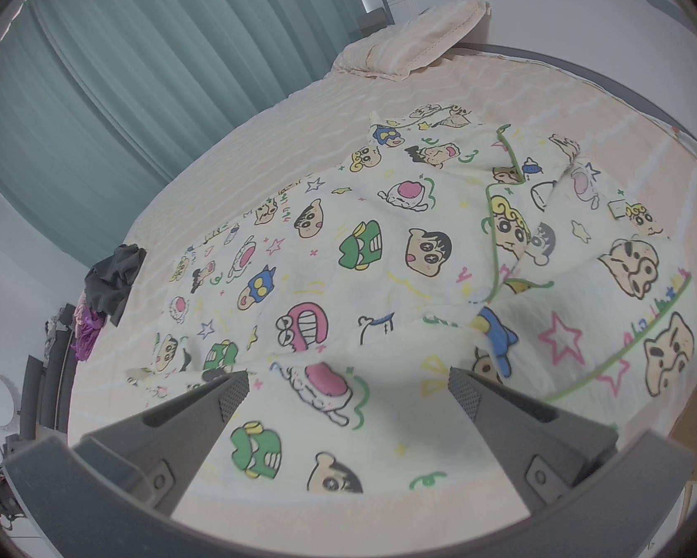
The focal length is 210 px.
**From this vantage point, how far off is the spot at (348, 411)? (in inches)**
5.0 inches

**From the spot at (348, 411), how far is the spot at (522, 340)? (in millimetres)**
113 millimetres

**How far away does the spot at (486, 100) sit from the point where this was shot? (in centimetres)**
24.0 centimetres

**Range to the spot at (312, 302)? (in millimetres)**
180 millimetres

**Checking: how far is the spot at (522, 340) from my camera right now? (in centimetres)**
10.1 centimetres

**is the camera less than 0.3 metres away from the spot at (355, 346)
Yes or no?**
yes

